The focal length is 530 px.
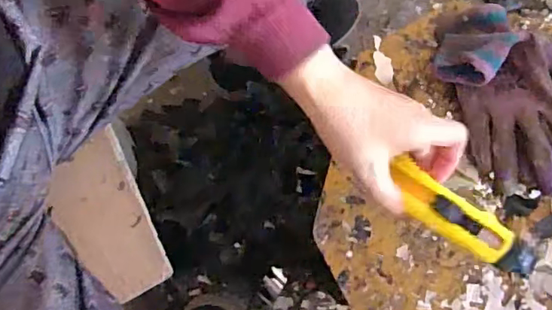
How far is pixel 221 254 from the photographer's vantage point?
77.4 cm

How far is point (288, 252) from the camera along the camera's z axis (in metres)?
0.761

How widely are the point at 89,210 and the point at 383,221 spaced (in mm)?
283

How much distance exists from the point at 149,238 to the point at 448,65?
33.4 centimetres

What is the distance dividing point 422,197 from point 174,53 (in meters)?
0.264

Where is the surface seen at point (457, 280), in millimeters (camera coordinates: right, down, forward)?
(174, 120, 499)

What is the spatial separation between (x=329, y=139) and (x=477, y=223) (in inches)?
4.91

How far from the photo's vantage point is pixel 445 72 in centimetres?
49.9

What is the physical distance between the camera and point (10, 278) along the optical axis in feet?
1.419

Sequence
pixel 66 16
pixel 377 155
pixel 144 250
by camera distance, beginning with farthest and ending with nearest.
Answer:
pixel 144 250 → pixel 66 16 → pixel 377 155

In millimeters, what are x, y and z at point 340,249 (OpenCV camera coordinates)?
(63, 90, 515)

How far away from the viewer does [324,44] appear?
331mm

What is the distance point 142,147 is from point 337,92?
1.740 ft

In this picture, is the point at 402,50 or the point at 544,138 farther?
the point at 402,50

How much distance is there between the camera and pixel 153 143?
2.659 feet

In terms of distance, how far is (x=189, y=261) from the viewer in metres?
0.780

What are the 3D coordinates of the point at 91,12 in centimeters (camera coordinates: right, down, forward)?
(-14.1, -11.1, 42.3)

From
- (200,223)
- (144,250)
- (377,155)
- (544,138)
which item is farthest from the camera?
(200,223)

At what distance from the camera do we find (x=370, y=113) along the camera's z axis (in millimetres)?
338

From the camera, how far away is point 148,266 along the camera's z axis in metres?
0.536

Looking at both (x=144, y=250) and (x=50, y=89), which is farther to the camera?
(x=144, y=250)

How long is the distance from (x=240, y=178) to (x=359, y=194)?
273 millimetres
